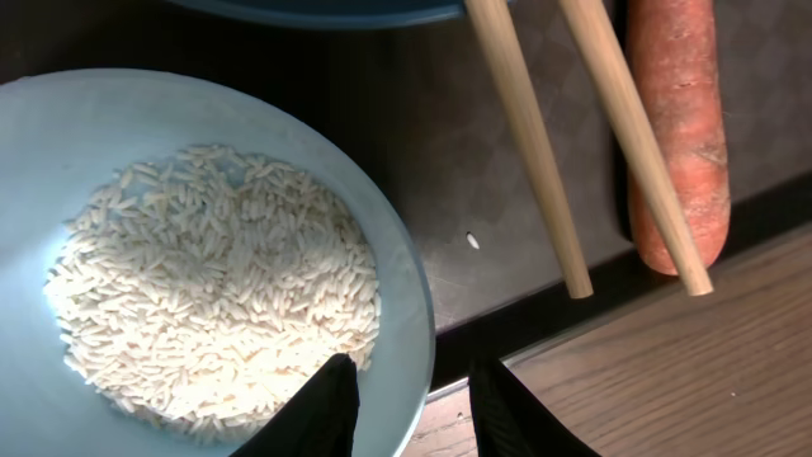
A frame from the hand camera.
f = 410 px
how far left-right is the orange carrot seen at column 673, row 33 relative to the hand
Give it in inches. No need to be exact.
right by 3
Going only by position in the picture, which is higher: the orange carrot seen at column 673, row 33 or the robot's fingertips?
the orange carrot seen at column 673, row 33
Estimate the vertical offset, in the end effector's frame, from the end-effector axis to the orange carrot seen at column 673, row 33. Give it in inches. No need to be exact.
up by 3
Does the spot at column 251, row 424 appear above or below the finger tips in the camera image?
below
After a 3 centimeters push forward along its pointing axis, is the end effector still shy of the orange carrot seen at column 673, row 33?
yes
